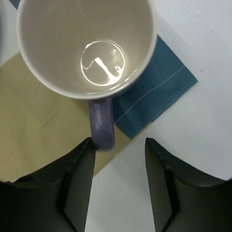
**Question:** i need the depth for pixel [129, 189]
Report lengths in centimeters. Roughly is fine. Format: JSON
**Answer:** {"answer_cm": 22}

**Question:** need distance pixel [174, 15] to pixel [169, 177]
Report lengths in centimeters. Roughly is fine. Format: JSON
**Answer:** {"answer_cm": 19}

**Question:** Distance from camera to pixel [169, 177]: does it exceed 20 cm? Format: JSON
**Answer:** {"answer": false}

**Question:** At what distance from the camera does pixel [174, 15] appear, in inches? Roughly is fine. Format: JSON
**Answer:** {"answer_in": 8}

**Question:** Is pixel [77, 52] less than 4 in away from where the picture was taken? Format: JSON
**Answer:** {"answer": false}

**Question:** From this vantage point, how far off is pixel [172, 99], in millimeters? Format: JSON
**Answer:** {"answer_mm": 210}

